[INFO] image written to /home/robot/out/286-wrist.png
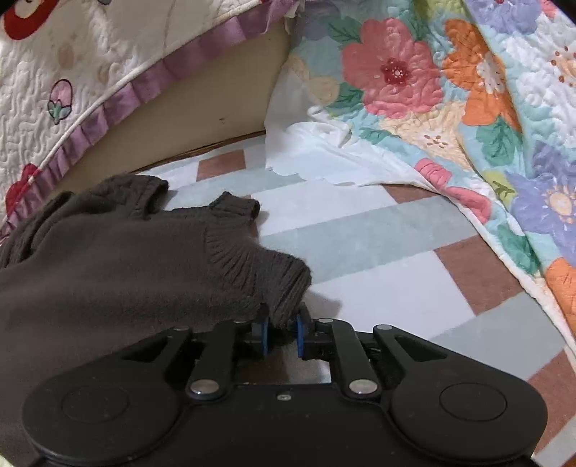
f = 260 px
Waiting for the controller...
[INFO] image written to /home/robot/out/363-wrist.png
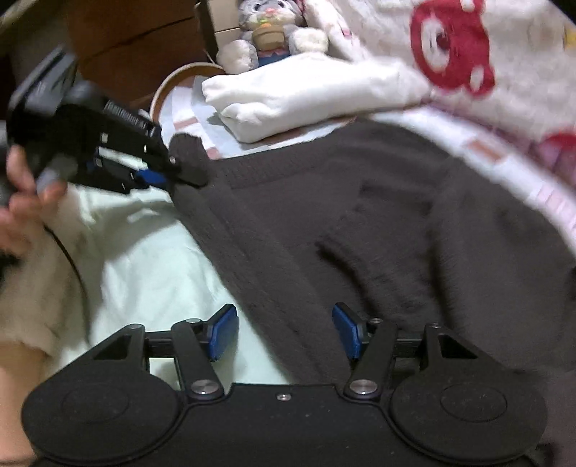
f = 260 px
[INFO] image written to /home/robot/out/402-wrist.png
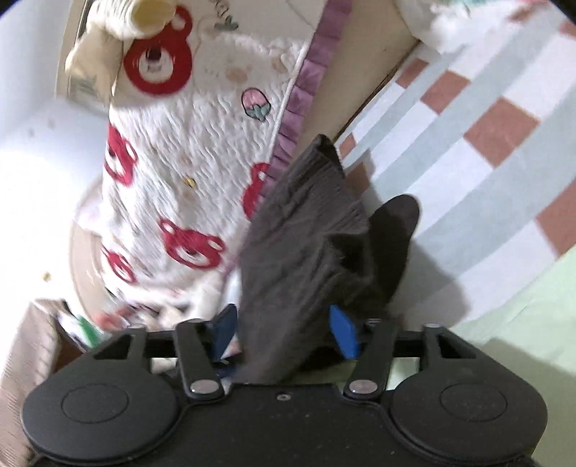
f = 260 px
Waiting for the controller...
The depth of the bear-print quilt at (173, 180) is 67 cm.
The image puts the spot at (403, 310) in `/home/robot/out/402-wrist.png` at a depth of 22 cm.
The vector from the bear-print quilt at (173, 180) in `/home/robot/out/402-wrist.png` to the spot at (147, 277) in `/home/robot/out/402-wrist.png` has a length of 56 cm.
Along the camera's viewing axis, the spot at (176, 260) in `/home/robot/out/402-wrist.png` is 92 cm out.
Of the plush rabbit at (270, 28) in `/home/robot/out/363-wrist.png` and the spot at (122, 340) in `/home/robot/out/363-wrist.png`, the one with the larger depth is the plush rabbit at (270, 28) in `/home/robot/out/363-wrist.png`.
